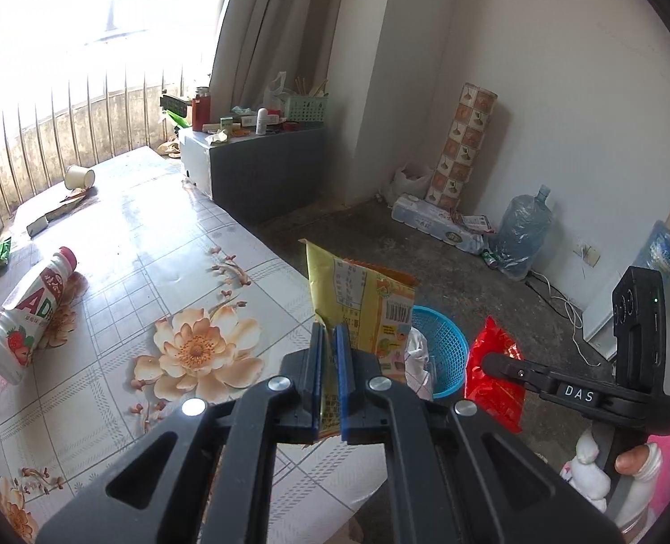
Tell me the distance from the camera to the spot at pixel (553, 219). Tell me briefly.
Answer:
About 40.2 in.
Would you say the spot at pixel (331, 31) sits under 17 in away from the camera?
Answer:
no
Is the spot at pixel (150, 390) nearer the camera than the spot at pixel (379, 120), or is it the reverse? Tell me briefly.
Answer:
Going with the spot at pixel (150, 390).
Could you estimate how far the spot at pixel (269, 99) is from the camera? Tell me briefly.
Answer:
About 40.3 in.
